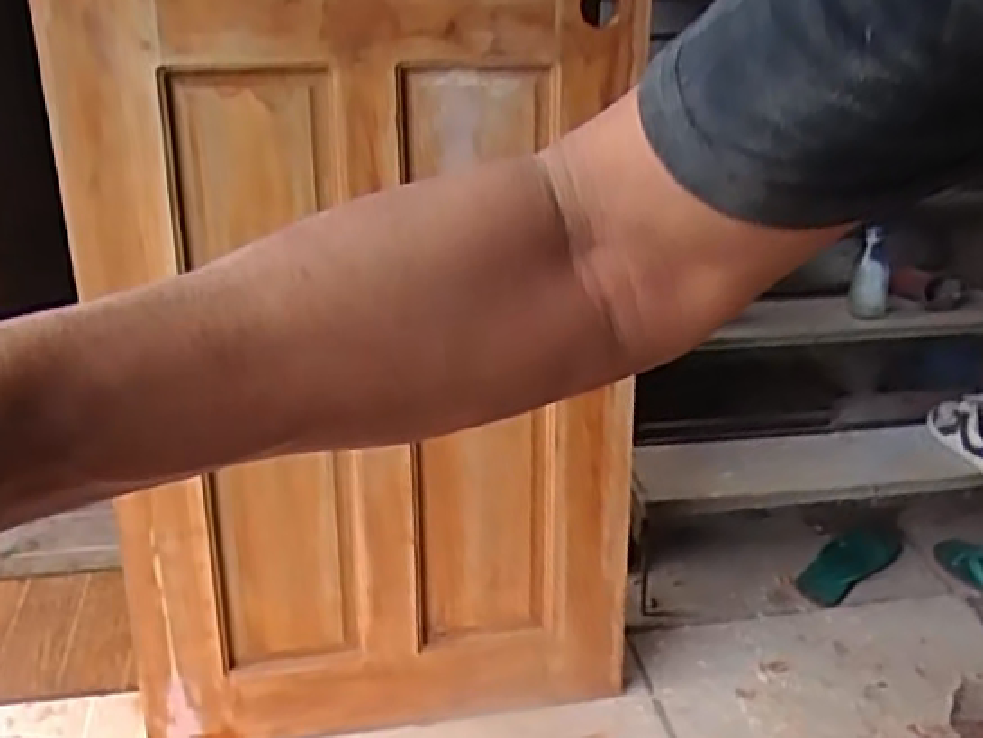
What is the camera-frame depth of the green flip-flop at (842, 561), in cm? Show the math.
Edge pixels: (803, 596), (892, 529)
True size across the line of sight: about 20.5 cm
Size in pixels = sqrt((892 - 803)^2 + (596 - 529)^2) = 111 px
Focal length: about 1000 px
Distance from the camera = focal length * true size / size in pixels = 1000 * 20.5 / 111 = 184.7 cm
